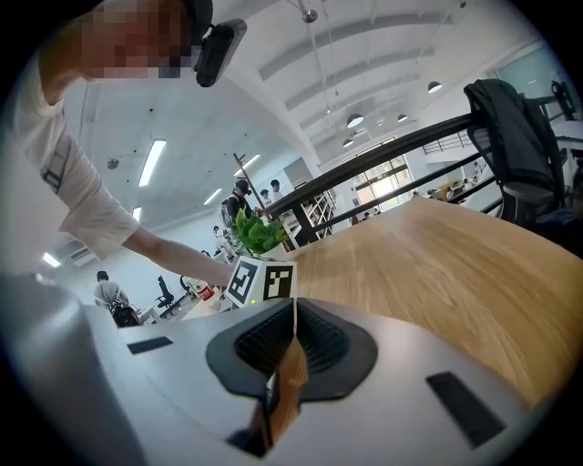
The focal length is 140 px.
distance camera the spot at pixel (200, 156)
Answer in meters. 3.769 m
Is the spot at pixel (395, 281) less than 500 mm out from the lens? yes
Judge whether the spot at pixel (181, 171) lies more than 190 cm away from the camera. yes
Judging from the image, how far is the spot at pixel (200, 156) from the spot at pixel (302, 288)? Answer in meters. 5.342 m
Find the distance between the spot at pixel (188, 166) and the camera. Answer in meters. 3.766 m
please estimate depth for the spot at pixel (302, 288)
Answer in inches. 15.9 in
